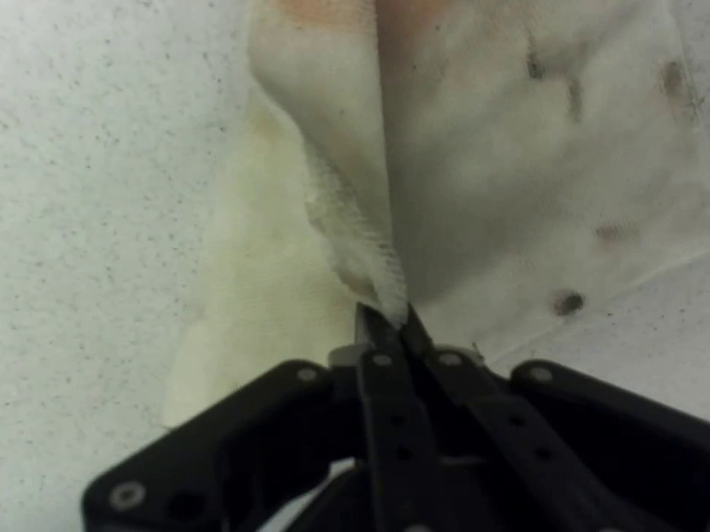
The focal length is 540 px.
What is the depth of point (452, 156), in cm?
23.4
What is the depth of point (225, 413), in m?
0.107
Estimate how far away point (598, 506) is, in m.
0.075
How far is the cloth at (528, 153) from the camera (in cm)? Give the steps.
Actual size ≈ 21.5 cm
Edge pixels: (216, 211), (699, 122)
Size in the image = √((699 − 216)² + (211 − 122)²) = 491 px
Distance = focal length × actual size / size in the image = 540 × 21.5 / 491 = 23.6 cm
